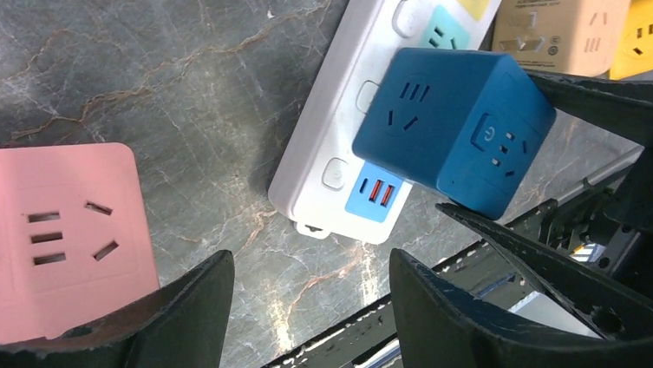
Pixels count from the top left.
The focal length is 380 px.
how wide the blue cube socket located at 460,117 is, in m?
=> Somewhere near 0.079 m.
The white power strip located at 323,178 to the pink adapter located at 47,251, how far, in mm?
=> Estimated: 122 mm.
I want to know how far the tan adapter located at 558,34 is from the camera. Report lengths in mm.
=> Approximately 224 mm.
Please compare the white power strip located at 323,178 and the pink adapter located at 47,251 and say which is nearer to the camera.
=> The pink adapter is closer.
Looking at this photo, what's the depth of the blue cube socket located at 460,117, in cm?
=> It's about 14.9 cm away.
